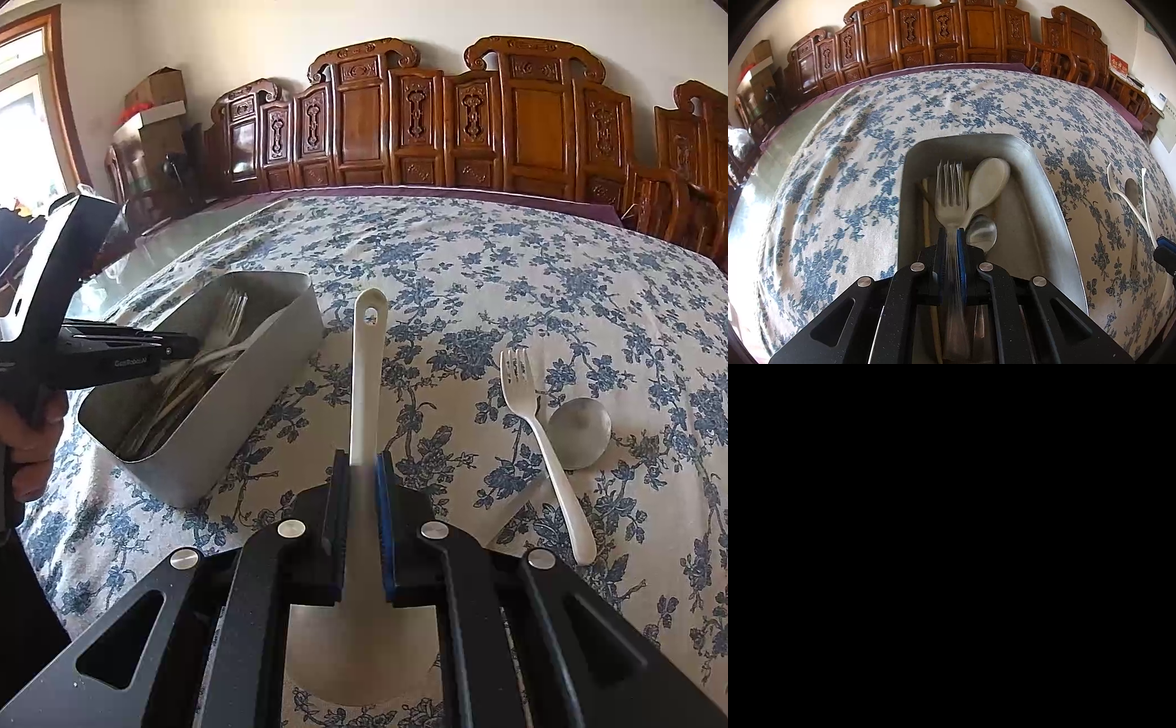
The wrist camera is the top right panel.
Distance of the metal fork at (950, 193) relative to the metal tray at (1041, 201)? Measure in centimetres.
8.4

In the actual world, point (1019, 263) is how far from point (888, 195)? Measure in centimetres.
16.0

closest to cam between point (808, 159) and the metal fork at (950, 193)?
metal fork at (950, 193)

Could you tell me how far apart point (808, 159) and point (882, 235) really are? Measure in centimetres.
25.7

